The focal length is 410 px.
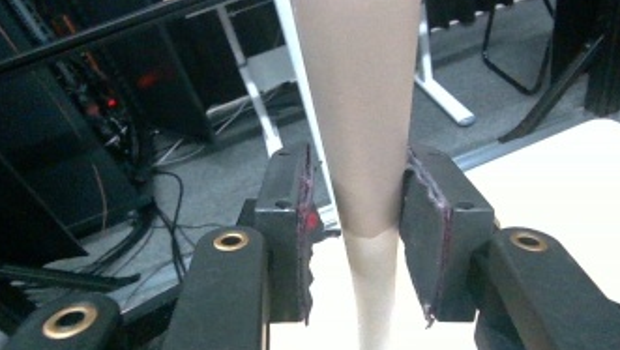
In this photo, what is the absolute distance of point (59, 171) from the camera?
1.441 metres

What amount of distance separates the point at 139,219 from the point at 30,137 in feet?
1.518

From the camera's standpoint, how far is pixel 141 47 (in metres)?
1.613

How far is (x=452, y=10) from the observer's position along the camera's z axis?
2.294 m

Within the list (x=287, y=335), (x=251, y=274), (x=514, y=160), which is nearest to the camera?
(x=251, y=274)

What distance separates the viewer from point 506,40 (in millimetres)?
2058

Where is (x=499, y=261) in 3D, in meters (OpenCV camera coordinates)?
(0.033, 0.015, 0.069)

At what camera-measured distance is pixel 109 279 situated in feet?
4.403

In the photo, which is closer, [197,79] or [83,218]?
[83,218]

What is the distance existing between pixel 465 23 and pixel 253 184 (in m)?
1.606

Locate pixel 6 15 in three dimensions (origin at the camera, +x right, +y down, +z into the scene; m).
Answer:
(-0.866, -0.455, 1.159)

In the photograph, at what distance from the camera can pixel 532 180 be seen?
1.606ft

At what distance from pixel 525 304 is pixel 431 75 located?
1968 mm

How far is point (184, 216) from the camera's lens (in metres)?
1.609

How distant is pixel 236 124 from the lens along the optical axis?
6.724 feet

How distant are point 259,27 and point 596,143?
1.425 metres

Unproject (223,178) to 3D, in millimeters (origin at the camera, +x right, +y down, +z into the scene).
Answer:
(-363, 15, 1730)

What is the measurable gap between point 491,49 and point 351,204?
7.309 feet

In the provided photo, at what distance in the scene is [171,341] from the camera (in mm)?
53

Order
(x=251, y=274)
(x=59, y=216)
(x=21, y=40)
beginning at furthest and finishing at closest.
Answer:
(x=59, y=216) → (x=21, y=40) → (x=251, y=274)

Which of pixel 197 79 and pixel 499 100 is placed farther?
pixel 197 79

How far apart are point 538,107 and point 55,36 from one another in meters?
1.856

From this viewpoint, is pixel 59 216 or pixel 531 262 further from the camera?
pixel 59 216
